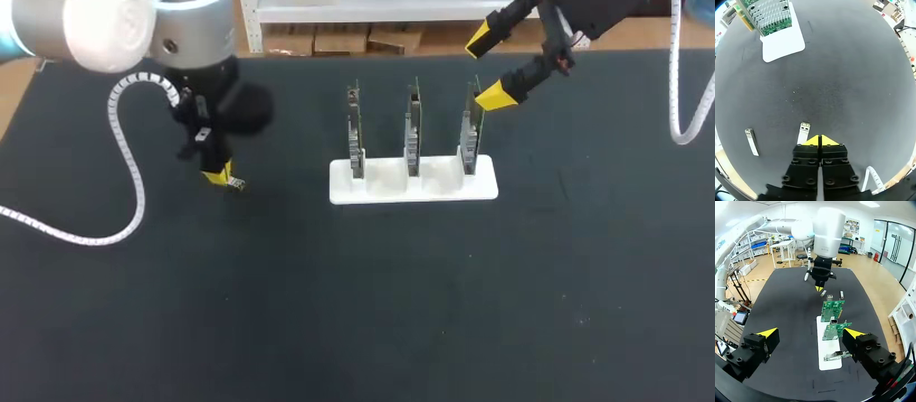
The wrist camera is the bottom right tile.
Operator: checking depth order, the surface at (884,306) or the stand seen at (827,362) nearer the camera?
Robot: The stand seen at (827,362) sits closer.
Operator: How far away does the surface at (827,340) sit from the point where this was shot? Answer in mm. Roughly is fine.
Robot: 312 mm from the camera.
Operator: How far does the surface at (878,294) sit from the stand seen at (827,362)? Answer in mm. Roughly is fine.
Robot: roughly 2021 mm
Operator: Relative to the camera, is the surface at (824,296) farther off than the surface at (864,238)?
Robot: No
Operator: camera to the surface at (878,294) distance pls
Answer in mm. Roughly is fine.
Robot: Approximately 1664 mm.
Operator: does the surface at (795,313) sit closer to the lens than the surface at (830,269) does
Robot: No
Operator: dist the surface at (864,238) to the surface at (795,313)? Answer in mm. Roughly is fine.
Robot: Looks like 5400 mm.
